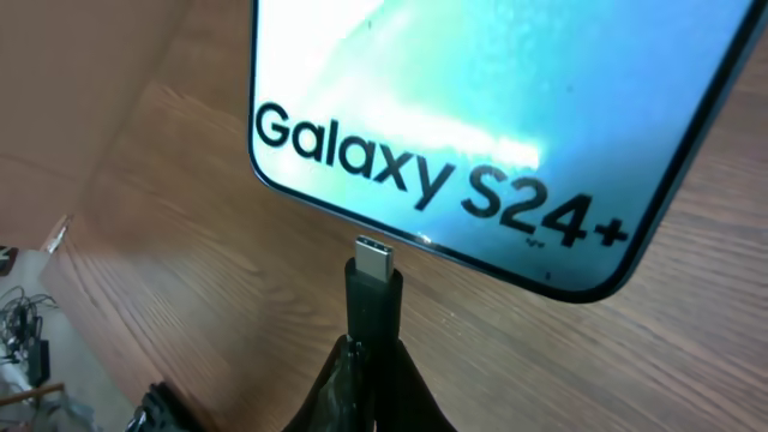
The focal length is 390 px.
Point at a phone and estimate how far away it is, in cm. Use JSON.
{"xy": [486, 125], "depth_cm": 5.8}
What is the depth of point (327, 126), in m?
0.070
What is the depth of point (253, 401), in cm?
46.3
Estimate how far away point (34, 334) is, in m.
2.148
